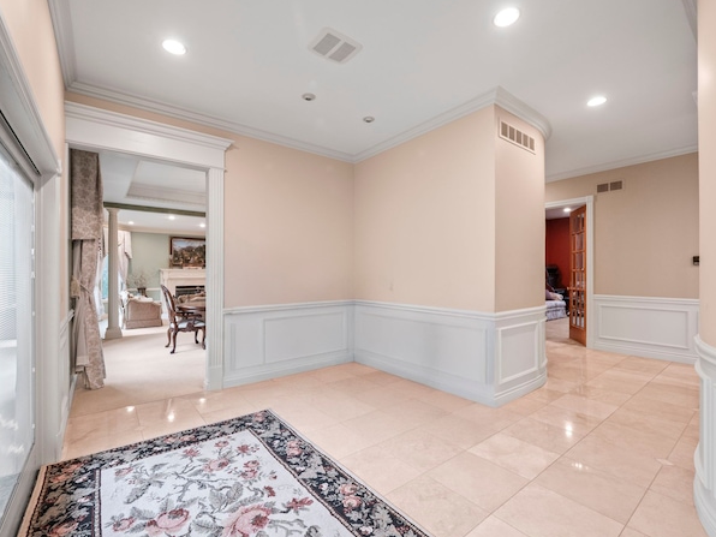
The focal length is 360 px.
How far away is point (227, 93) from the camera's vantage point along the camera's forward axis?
3.19 meters

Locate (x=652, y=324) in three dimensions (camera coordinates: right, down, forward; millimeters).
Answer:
(4024, 769, 4957)

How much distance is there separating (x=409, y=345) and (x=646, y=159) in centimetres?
422

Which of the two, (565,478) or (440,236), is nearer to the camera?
(565,478)

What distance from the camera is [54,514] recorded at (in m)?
1.84

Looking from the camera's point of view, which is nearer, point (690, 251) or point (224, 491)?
point (224, 491)

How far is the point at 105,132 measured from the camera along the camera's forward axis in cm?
312

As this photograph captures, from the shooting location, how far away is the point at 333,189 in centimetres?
472

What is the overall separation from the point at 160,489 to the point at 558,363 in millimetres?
4597

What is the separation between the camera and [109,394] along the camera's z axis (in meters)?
3.62

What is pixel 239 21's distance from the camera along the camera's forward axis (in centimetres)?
229

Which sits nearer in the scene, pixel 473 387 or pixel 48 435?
pixel 48 435

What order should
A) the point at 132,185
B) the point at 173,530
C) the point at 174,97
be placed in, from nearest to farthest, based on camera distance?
the point at 173,530 → the point at 174,97 → the point at 132,185

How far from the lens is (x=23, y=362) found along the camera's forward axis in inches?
81.3

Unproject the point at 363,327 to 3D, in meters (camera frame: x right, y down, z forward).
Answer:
(0.07, 0.77, 4.75)

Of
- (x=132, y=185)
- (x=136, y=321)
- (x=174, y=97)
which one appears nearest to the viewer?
(x=174, y=97)

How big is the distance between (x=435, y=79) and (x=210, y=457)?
331 centimetres

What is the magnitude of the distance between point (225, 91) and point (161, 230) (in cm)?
889

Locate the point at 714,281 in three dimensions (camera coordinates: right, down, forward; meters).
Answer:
(1.60, 0.06, 1.63)

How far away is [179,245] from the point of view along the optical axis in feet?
36.7

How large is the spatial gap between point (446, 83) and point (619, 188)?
3.77 m

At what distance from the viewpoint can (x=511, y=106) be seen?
339cm

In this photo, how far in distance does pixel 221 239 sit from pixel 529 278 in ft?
10.5
